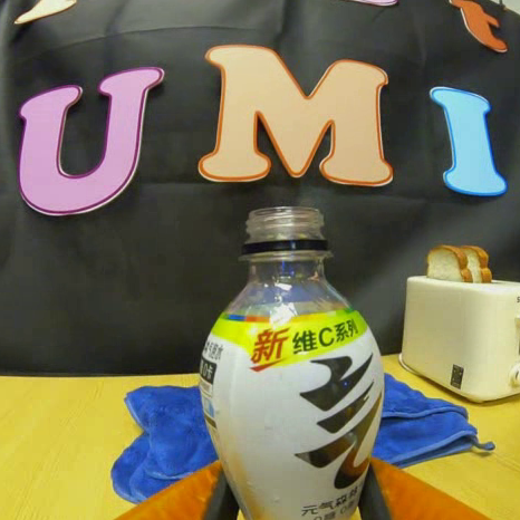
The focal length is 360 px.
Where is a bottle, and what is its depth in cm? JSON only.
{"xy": [292, 369], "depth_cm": 8.7}
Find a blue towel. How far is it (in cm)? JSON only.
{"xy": [426, 431], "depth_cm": 29.4}
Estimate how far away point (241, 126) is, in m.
0.503
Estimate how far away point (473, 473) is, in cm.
24.8
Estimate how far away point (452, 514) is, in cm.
8.4
